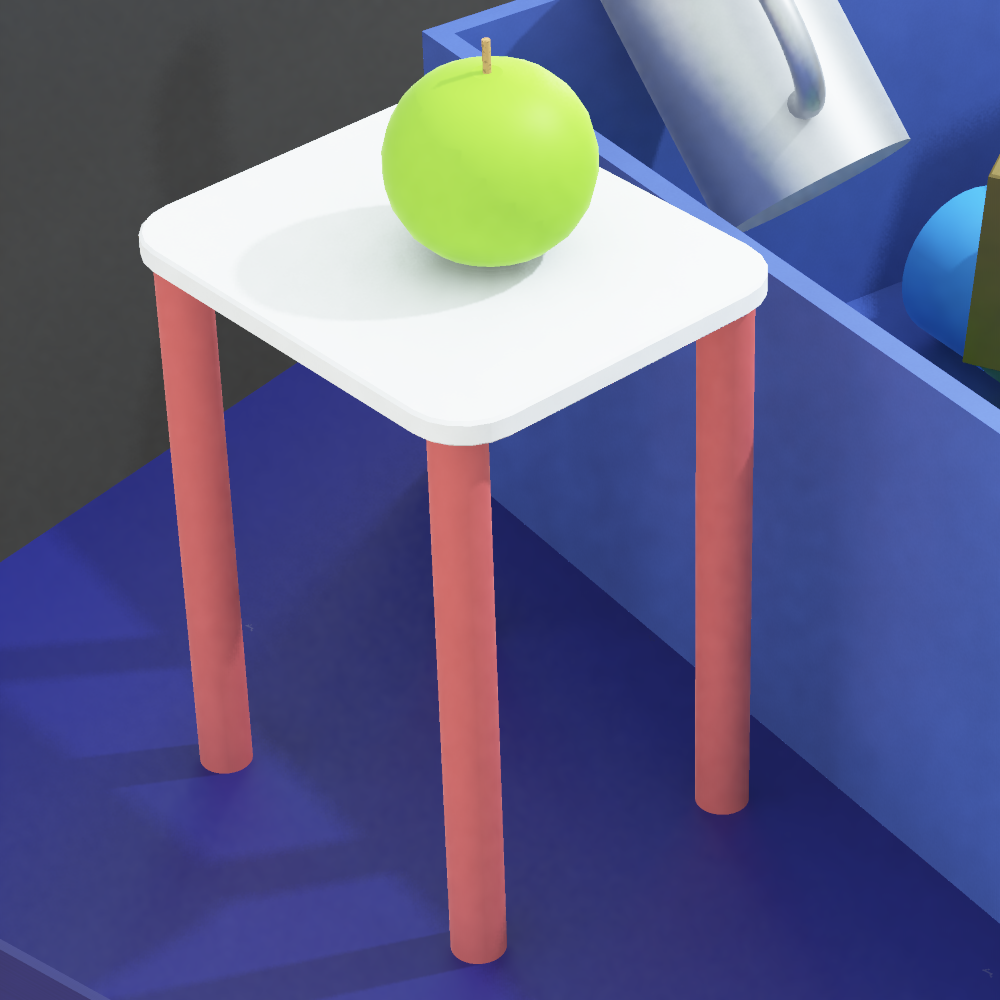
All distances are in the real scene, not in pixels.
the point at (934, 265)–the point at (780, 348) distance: 0.8 feet
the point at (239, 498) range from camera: 4.3 feet
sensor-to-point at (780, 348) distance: 3.6 feet
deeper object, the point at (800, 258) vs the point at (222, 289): The point at (800, 258)
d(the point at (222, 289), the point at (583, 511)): 0.8 feet
